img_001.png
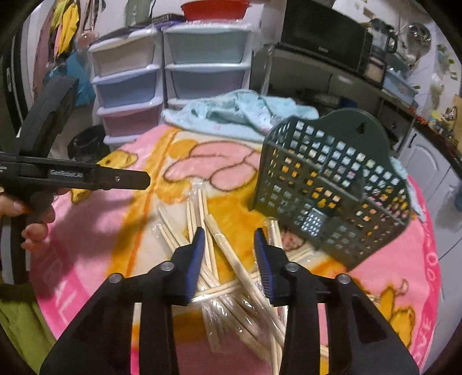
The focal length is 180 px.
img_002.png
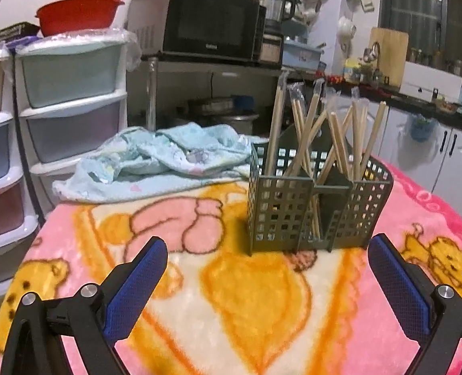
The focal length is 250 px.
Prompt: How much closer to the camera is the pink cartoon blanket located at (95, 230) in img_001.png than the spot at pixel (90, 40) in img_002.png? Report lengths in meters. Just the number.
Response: 0.272

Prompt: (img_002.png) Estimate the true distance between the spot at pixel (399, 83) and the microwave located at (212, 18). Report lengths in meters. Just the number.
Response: 1.550

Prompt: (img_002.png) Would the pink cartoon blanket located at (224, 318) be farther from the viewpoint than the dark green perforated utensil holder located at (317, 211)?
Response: No.

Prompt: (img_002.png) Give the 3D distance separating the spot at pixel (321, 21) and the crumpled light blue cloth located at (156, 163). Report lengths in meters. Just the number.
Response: 1.754

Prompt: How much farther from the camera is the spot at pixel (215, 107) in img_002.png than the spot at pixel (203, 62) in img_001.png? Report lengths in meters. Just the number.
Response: 0.460

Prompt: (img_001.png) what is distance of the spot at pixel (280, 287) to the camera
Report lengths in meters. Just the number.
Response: 0.068

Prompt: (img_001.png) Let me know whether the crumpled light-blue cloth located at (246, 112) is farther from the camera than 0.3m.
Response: Yes.

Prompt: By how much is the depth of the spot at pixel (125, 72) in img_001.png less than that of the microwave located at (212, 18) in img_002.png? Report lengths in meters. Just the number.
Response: 0.163

